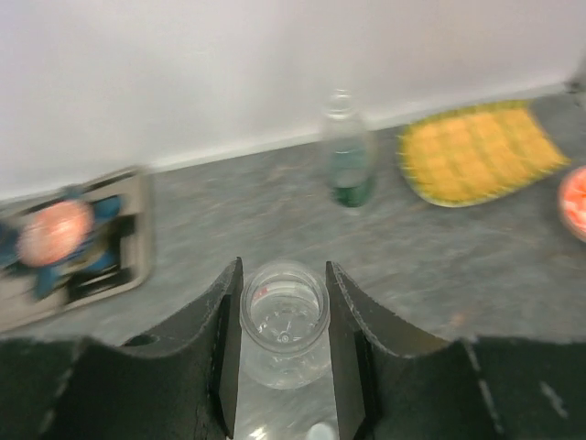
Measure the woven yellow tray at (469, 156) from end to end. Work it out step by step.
Physical size ≈ 21.3 cm
Endpoints: (406, 176), (542, 131)
Size in the image = √((542 - 406)² + (176 - 131)²) = 143 px
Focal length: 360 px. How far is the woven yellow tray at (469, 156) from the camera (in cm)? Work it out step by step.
Depth = focal length · physical size / size in the image = 360 · 21.3 / 143 = 53.6 cm
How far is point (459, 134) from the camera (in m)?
0.56
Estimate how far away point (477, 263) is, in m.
0.48
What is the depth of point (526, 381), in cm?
3.1
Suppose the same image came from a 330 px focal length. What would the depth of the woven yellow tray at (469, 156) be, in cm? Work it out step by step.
Depth = focal length · physical size / size in the image = 330 · 21.3 / 143 = 49.2 cm
